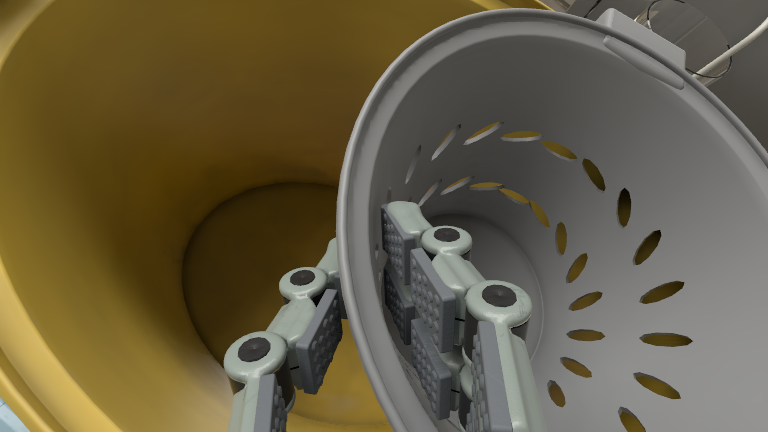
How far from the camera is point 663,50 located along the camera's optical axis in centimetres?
20.1

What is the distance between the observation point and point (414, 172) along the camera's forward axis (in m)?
0.21

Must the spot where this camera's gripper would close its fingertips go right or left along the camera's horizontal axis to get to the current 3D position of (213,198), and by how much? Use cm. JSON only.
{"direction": "left", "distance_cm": 16.0}

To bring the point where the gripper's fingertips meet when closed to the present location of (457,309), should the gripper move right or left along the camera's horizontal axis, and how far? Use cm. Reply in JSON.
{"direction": "right", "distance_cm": 2.1}

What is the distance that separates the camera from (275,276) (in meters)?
0.39

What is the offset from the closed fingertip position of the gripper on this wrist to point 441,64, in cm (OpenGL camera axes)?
(2.7, 8.0, -1.6)

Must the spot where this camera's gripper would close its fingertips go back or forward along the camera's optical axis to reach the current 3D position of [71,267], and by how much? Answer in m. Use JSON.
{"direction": "forward", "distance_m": 0.020}

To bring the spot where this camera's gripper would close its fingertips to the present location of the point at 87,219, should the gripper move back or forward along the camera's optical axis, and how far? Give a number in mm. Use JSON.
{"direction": "forward", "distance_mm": 51}

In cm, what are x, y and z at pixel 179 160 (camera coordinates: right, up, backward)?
(-15.2, 4.1, -29.3)

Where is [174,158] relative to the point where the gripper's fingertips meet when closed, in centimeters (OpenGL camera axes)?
(-14.9, 6.0, -14.1)

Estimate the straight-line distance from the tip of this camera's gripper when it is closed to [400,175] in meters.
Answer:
0.06

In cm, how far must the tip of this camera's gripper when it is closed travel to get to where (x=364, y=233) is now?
2.6

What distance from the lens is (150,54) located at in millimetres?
211

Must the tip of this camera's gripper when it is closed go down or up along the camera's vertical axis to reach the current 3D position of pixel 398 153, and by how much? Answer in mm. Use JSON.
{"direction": "up", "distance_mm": 46}

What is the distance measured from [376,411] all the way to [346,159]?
316 millimetres

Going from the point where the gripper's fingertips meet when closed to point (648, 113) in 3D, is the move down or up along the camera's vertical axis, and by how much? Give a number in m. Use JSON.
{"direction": "up", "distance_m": 0.072}

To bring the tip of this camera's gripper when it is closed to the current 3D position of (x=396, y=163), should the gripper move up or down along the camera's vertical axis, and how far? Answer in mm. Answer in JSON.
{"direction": "up", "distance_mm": 42}

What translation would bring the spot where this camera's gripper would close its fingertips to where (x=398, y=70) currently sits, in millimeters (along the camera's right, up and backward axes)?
(9, 73, -3)

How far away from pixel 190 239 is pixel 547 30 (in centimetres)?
34.1

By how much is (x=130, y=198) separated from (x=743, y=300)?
0.34 metres
